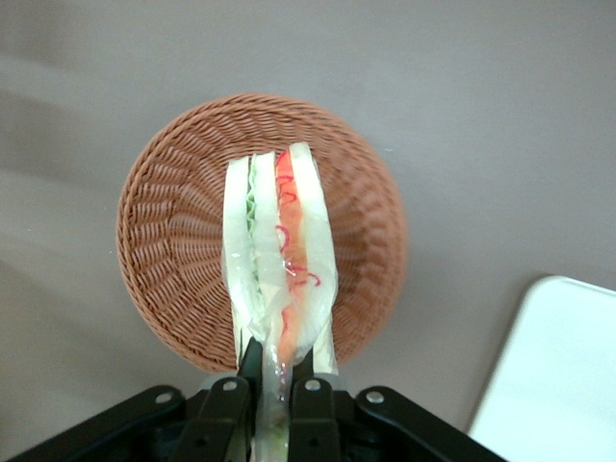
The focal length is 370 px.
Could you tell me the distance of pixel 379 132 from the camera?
394mm

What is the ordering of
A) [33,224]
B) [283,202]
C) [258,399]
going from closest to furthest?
1. [258,399]
2. [283,202]
3. [33,224]

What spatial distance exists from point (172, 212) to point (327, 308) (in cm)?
31.3

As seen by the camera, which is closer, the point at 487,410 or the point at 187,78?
the point at 187,78

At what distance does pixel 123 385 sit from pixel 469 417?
16.85 inches

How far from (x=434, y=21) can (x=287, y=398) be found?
15.24 inches

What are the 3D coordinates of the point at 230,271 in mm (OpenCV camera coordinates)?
(-37, 17, 172)

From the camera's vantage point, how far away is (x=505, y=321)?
1.363 ft

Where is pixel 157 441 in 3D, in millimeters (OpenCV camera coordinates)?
(-43, 57, 104)

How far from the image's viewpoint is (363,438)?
10.7 centimetres

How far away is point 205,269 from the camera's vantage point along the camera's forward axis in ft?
1.39

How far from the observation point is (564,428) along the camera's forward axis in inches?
16.84

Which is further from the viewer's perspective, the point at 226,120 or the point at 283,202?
the point at 226,120

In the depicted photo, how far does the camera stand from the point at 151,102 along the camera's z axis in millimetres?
410

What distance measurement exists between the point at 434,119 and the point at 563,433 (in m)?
0.39

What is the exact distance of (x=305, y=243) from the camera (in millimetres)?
172

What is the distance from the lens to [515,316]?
41.3 centimetres
